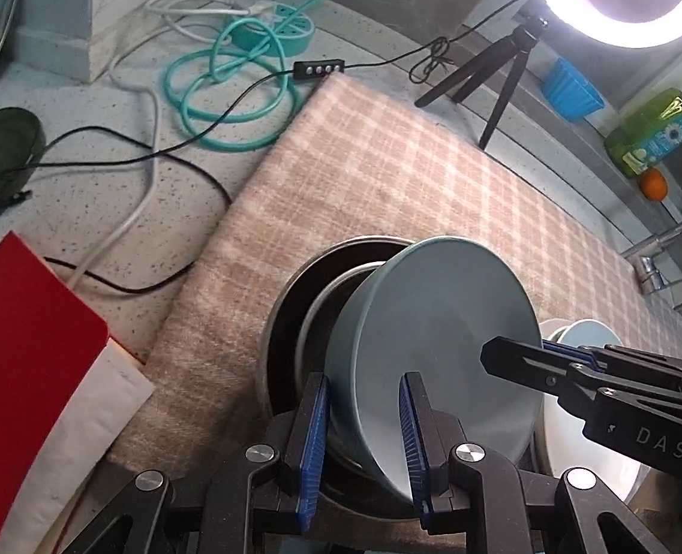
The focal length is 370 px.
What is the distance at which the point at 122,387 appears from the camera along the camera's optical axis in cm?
17.2

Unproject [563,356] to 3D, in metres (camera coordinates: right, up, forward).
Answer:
(0.097, -0.034, 0.137)

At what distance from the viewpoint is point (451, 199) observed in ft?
1.131

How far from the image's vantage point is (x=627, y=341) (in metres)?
0.389

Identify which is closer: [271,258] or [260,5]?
[271,258]

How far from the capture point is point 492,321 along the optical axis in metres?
0.168

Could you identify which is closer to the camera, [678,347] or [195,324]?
[195,324]

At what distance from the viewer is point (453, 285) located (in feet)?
0.529

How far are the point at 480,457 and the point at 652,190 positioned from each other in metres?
0.774

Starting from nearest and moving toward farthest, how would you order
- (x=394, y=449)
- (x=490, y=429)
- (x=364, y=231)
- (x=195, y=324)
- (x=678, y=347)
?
(x=394, y=449), (x=490, y=429), (x=195, y=324), (x=364, y=231), (x=678, y=347)

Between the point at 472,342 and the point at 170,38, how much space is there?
1.523ft

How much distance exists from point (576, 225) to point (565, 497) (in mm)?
507

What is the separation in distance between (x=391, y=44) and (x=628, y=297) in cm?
52.5

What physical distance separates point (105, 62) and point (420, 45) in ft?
1.397

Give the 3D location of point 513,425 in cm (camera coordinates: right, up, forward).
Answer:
(8.2, -7.1, 15.2)

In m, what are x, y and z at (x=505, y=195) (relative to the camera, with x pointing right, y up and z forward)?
(0.190, 0.097, 0.391)

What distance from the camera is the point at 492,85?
0.480 metres

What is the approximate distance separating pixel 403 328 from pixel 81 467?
7.45 inches

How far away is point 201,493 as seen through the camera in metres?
0.068

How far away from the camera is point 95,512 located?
6.15 inches

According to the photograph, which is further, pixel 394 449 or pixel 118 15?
pixel 118 15

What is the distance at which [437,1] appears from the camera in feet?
1.305

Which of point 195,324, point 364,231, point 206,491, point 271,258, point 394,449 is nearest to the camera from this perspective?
point 206,491
